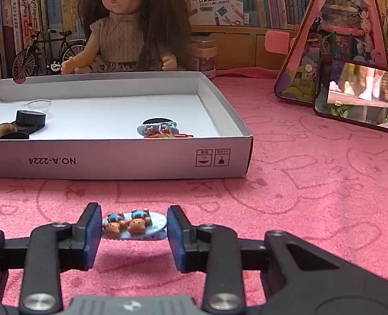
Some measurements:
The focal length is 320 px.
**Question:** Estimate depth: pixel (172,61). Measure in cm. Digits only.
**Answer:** 44.6

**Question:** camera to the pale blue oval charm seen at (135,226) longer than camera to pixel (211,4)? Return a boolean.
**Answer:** False

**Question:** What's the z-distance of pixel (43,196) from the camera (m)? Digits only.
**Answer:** 0.210

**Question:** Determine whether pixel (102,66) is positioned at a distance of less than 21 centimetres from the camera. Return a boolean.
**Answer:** False

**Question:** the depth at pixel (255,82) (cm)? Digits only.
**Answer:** 55.2

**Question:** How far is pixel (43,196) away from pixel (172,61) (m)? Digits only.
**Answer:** 0.301

